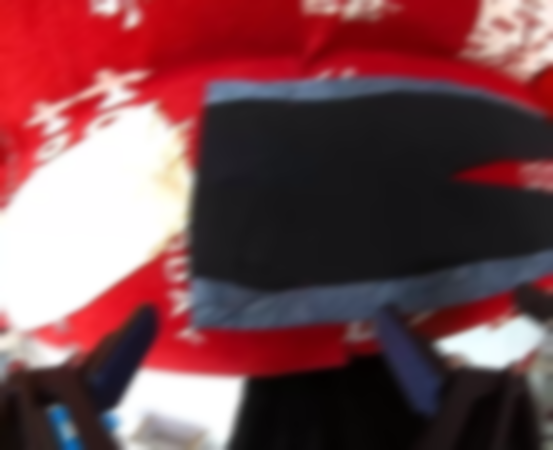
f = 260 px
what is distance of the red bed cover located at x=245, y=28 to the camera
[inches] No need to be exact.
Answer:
13 in
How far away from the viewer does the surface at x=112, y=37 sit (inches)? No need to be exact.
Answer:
11 in
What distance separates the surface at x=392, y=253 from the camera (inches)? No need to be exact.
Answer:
12 in
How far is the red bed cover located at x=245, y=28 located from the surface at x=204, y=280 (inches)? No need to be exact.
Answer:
15 in
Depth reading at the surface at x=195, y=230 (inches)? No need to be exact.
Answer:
12 in
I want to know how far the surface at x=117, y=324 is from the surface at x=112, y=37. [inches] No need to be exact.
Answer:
18 in
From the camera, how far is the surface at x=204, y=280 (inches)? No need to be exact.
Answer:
11 in
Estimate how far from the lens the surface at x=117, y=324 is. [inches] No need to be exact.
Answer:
12 in
